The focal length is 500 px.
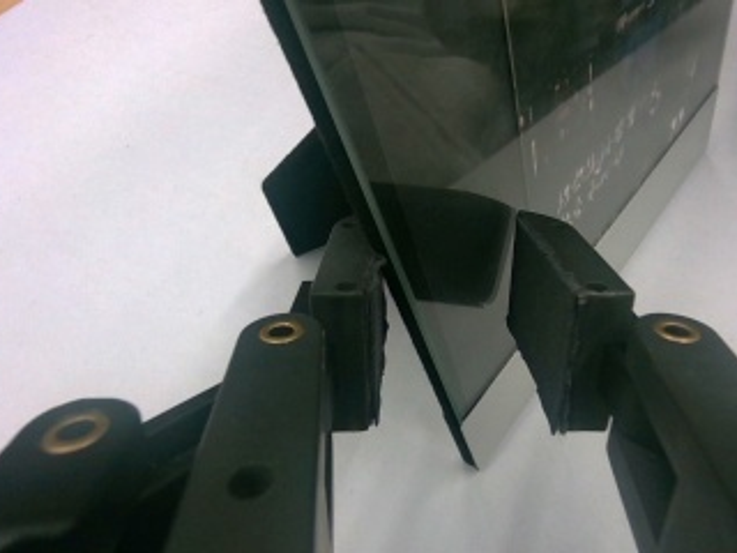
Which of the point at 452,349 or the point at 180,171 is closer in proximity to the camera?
the point at 452,349

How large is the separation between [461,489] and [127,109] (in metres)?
0.23

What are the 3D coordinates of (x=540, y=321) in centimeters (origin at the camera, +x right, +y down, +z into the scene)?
(3.0, 0.8, 8.5)

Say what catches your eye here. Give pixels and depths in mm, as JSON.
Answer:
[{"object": "black back stand", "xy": [298, 201], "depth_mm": 173}]

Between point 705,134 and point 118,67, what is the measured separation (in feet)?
0.93

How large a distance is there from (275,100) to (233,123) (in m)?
0.02

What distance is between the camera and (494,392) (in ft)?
0.39

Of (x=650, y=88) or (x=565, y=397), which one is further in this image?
(x=650, y=88)

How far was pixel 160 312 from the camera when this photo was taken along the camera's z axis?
18.0cm

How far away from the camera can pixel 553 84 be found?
0.314 ft

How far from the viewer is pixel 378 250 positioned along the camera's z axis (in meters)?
0.08

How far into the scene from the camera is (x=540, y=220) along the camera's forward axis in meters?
0.10

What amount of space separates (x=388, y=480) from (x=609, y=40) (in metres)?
0.12

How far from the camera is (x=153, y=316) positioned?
0.587ft

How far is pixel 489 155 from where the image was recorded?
0.292ft

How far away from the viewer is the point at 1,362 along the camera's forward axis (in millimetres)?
177

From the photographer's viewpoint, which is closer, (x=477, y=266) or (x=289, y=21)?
(x=289, y=21)

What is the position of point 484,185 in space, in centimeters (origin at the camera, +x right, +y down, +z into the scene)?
(2.2, -1.7, 9.1)
